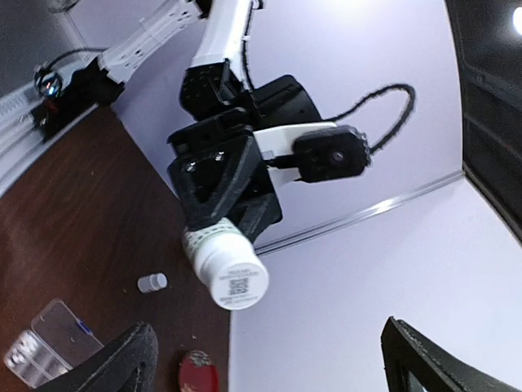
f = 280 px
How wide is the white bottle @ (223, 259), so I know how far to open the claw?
2.8 centimeters
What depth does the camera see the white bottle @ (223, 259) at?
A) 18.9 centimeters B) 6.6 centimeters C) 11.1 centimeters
C
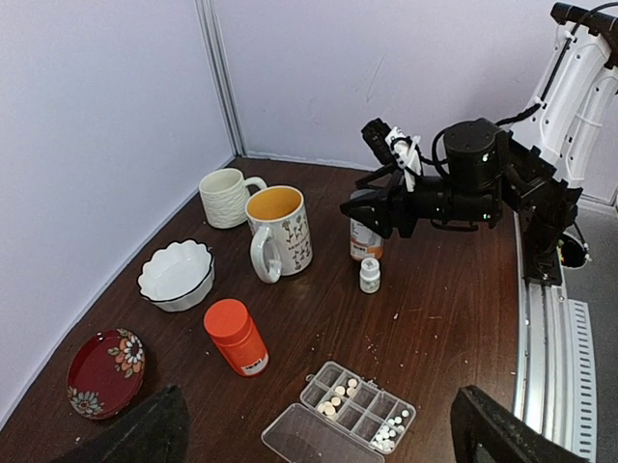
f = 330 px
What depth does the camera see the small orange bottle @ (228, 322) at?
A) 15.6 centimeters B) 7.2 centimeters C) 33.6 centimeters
C
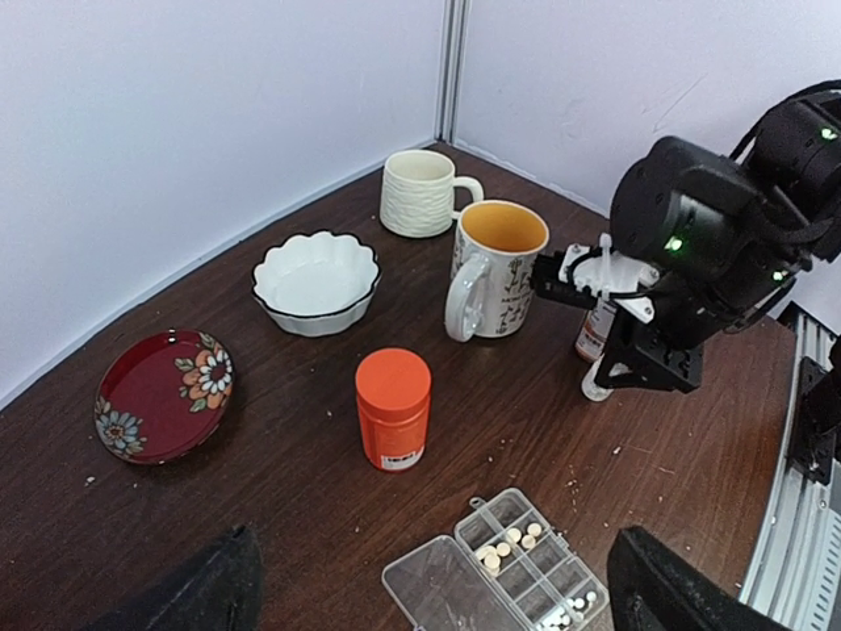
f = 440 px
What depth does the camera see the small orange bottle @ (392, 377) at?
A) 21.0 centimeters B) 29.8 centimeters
B
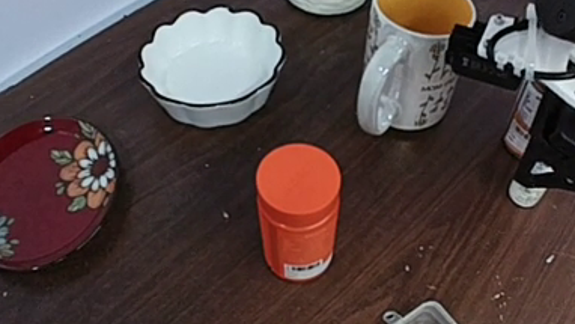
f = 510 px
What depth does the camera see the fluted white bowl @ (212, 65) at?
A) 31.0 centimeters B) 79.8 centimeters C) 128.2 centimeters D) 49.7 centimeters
D
